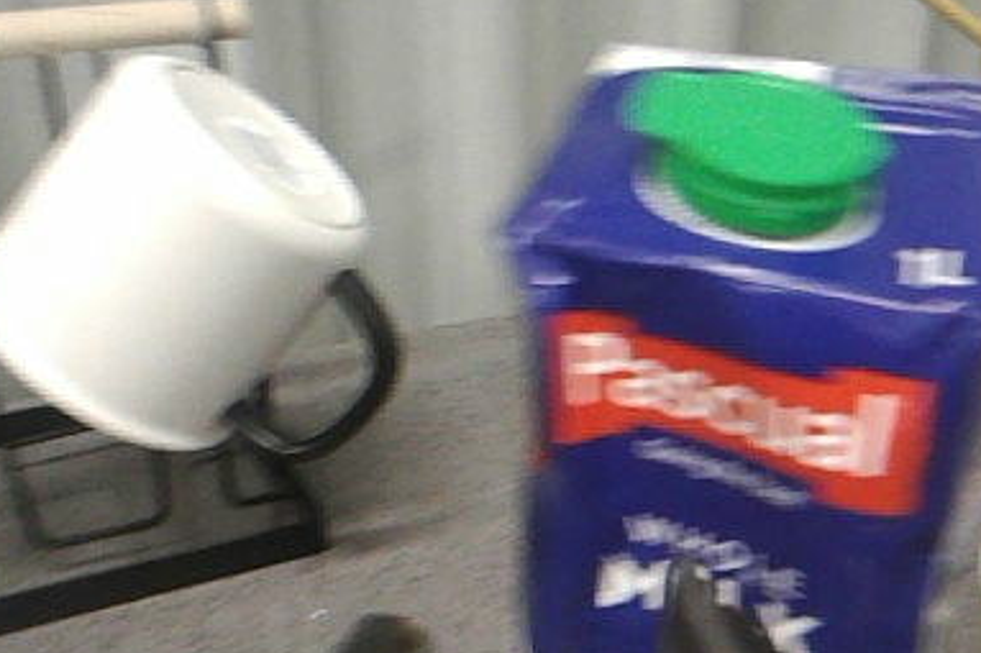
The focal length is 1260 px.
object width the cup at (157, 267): 5 inches
